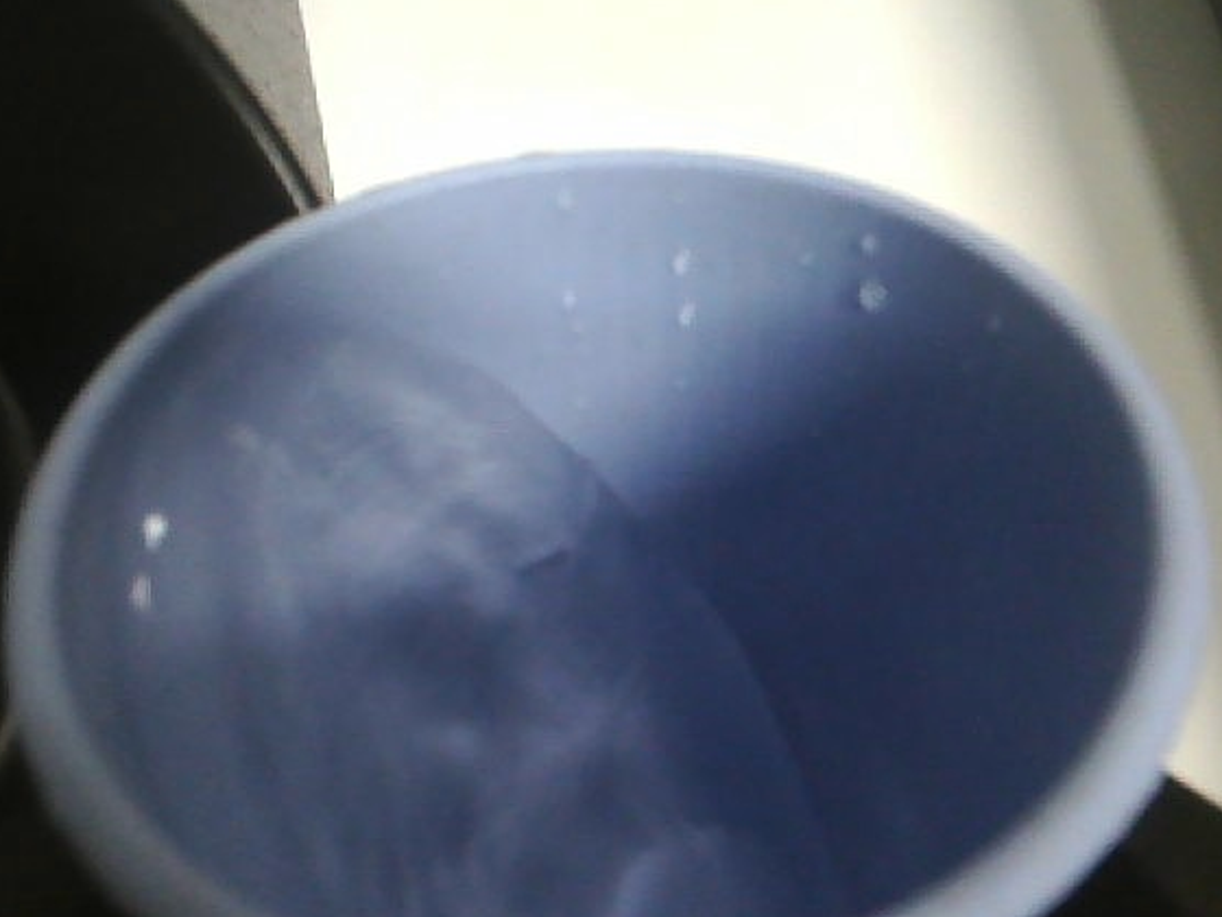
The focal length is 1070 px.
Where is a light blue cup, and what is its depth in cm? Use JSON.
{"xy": [609, 555], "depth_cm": 13.1}
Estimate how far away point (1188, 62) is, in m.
0.304
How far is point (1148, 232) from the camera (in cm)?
30.7
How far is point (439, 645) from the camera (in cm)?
12.1
